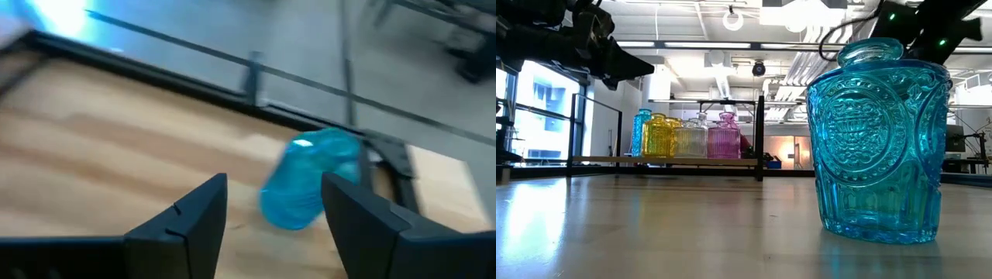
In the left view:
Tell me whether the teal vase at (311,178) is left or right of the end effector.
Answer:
right
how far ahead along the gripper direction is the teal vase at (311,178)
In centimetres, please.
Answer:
7.9
